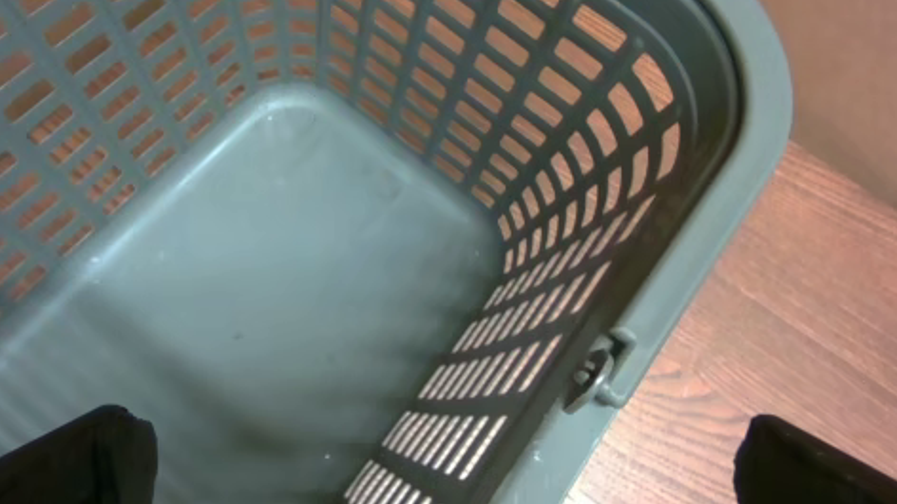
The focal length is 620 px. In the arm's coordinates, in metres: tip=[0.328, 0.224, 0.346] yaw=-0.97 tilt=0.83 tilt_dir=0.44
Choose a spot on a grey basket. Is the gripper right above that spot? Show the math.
Grey basket: pixel (305, 149)
Going straight down, the gripper lands at: (346, 452)
Error right in the picture: about -0.044 m
Error up in the picture: about 0.213 m
Picture right, in the arm's axes = (cos(yaw), sin(yaw)) = (cos(-0.97), sin(-0.97)) = (0.565, -0.825)
Picture up, in the arm's axes = (-sin(yaw), cos(yaw)) = (0.825, 0.565)
Move = error right * picture right + error up * picture up = -0.044 * (0.565, -0.825) + 0.213 * (0.825, 0.565) = (0.151, 0.157) m
Target = tip + move = (0.328, 0.224) + (0.151, 0.157) = (0.479, 0.381) m
Length of the move = sqrt(0.151^2 + 0.157^2) = 0.218 m
Lined up (within 0.02 m)? 0.218 >= 0.02, so no
